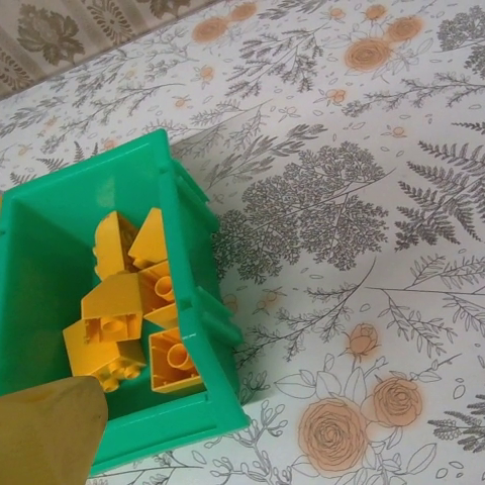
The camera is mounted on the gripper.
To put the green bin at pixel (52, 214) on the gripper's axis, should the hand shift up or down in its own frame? Down.
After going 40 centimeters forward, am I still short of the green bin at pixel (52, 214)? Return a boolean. False
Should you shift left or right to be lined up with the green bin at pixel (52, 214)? Left.
